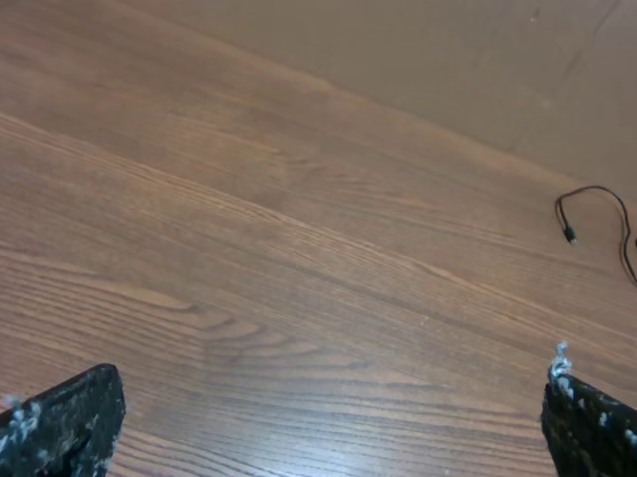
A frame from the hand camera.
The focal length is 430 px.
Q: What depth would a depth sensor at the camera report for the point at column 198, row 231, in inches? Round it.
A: 19 inches
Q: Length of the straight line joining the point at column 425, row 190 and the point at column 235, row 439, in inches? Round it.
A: 18 inches
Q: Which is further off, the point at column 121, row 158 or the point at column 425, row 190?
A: the point at column 425, row 190
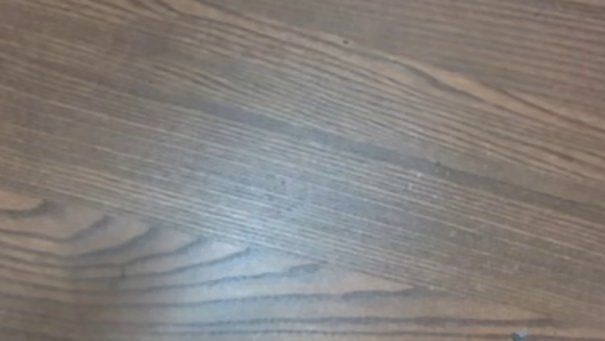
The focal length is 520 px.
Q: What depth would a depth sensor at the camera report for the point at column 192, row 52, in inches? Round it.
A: 14 inches
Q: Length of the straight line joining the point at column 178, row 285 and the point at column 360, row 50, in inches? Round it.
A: 8 inches
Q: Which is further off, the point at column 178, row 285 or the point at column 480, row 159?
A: the point at column 480, row 159
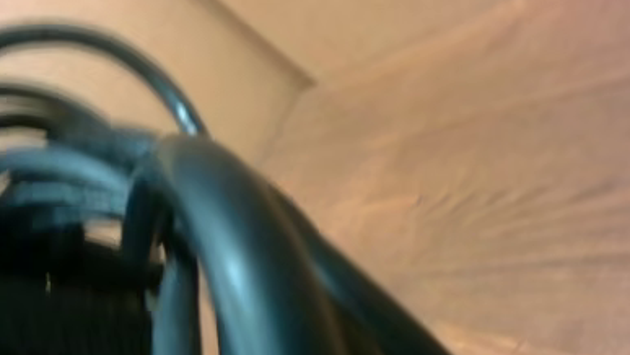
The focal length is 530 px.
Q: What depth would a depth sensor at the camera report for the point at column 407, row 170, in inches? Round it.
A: 22 inches
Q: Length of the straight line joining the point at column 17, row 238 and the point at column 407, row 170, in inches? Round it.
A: 19 inches
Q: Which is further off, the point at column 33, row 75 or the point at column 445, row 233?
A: the point at column 33, row 75
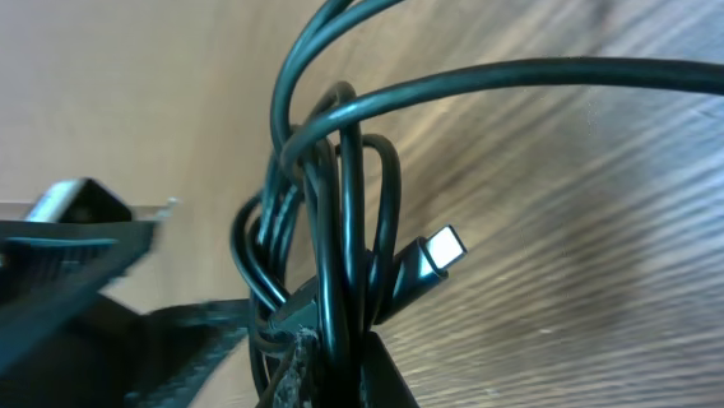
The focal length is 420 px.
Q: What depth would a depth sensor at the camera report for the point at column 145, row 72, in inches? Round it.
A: 23 inches
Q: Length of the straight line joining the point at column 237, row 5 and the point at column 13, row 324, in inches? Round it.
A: 16 inches
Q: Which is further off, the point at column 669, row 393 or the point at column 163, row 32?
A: the point at column 163, row 32
